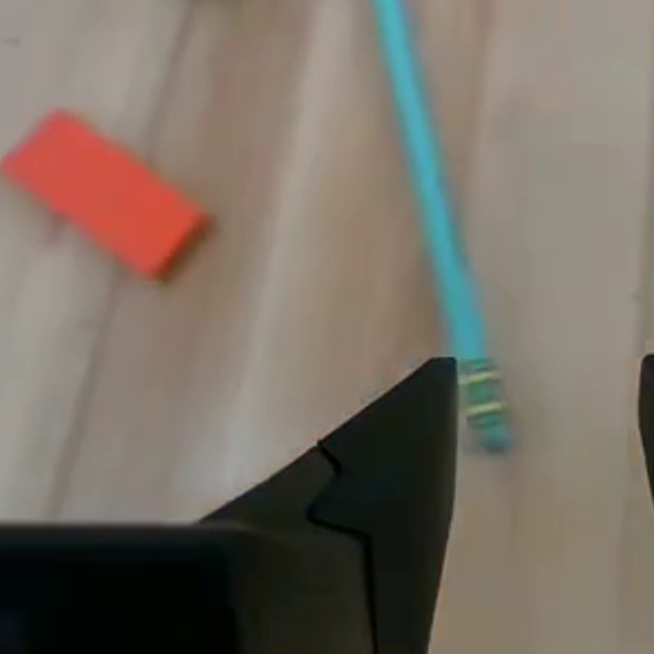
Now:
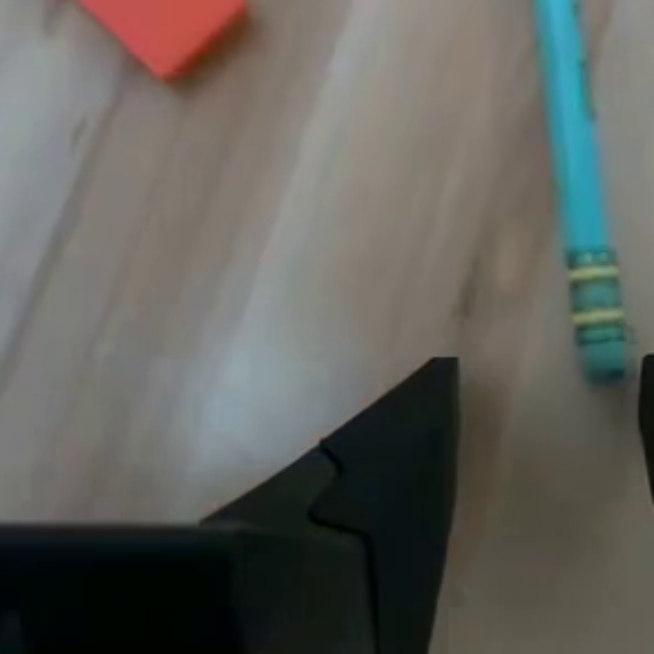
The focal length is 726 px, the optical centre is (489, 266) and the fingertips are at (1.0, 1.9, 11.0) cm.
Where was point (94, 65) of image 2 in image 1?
[92, 268]
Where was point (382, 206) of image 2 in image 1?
[321, 348]
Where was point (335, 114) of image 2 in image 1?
[278, 286]
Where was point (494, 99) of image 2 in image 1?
[391, 260]
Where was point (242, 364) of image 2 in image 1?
[234, 467]
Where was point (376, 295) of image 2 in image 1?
[325, 412]
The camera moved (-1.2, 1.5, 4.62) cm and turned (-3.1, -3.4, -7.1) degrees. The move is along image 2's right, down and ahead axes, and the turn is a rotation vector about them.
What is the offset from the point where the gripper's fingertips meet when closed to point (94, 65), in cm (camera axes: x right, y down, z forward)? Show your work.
In image 1: (92, 268)
Lens distortion: small
Without the rotation = (92, 268) rotated by (3.1, 3.4, 7.1) degrees = (150, 184)
Parallax in y = 184 - 65 = 119 px
Pixels from centre = 184 - 266 = -82 px
Depth = (focal length * move down - pixels from centre * move ahead) / parallax = (726 * 1.5 - (-82) * 4.62) / 119 = (1089 - (-378.84)) / 119 = 1467.84 / 119 = 12.3 cm
Right of the camera = (x - centre x) * depth / focal length = (94 - 489) * 12.3 / 726 = -6.7 cm
Down from the camera = (y - centre y) * depth / focal length = (65 - 266) * 12.3 / 726 = -3.4 cm
From the fingertips = (right, down, depth) - fingertips = (-6.7, -3.4, 12.3) - (1.0, 1.9, 11.0) = (-7.7, -5.3, 1.3) cm
Between the fingers? no
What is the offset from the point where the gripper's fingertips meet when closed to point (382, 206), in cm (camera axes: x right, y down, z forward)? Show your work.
In image 1: (321, 348)
Lens distortion: small
Without the rotation = (321, 348) rotated by (3.1, 3.4, 7.1) degrees = (360, 289)
Parallax in y = 289 - 206 = 83 px
Pixels from centre = 289 - 266 = 23 px
Depth = (focal length * move down - pixels from centre * move ahead) / parallax = (726 * 1.5 - 23 * 4.62) / 83 = (1089 - 106.26) / 83 = 982.74 / 83 = 11.8 cm
Right of the camera = (x - centre x) * depth / focal length = (382 - 489) * 11.8 / 726 = -1.7 cm
Down from the camera = (y - centre y) * depth / focal length = (206 - 266) * 11.8 / 726 = -1.0 cm
From the fingertips = (right, down, depth) - fingertips = (-1.7, -1.0, 11.8) - (1.0, 1.9, 11.0) = (-2.7, -2.9, 0.8) cm
Between the fingers? no
